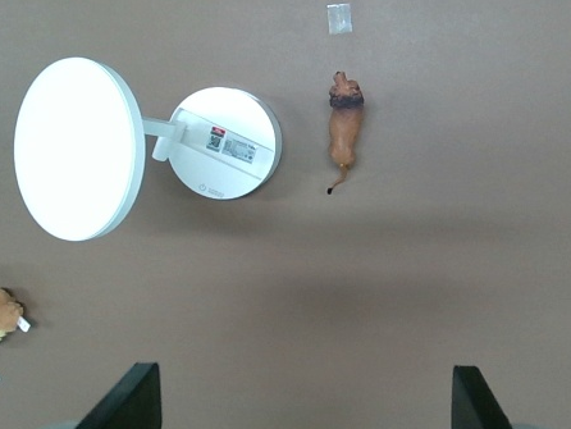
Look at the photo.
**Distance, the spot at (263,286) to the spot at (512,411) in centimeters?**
33 centimetres

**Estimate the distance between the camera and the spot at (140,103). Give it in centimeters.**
56 centimetres

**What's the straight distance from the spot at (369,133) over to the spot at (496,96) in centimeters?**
14 centimetres

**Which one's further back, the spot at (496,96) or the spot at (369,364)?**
the spot at (369,364)

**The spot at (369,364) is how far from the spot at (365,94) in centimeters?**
31 centimetres

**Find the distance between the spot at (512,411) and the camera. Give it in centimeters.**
56 centimetres

